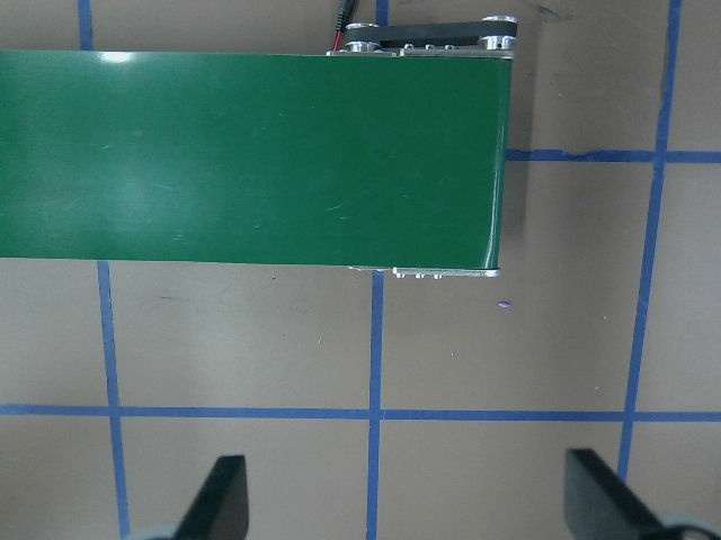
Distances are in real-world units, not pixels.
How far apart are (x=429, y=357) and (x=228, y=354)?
0.610ft

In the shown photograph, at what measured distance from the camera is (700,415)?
491 mm

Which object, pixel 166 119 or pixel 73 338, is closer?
pixel 166 119

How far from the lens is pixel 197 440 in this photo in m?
0.50

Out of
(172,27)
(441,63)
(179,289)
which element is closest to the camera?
(441,63)

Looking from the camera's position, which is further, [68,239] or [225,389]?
[225,389]

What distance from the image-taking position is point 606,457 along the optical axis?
1.639 ft

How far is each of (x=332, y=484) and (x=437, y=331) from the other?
184 mm

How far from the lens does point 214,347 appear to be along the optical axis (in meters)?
0.48

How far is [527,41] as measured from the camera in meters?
0.43

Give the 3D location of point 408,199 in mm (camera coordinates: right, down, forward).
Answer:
(31, -51, 380)

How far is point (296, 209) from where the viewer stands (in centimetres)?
38.2

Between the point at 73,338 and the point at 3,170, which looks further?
the point at 73,338

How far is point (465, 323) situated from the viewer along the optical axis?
0.47 metres

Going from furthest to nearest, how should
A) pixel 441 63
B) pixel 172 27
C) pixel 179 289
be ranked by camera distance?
pixel 179 289 > pixel 172 27 > pixel 441 63

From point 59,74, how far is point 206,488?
35.4cm

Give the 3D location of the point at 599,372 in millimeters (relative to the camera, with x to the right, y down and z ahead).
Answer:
(218, 96, 483)

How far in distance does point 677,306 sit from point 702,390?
89 millimetres

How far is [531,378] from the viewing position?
1.588ft

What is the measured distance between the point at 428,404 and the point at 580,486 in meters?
0.36

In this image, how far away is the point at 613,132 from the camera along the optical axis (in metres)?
0.44

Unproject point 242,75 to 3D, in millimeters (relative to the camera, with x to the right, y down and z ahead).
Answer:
(-86, -136, 365)

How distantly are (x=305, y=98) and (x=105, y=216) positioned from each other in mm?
171
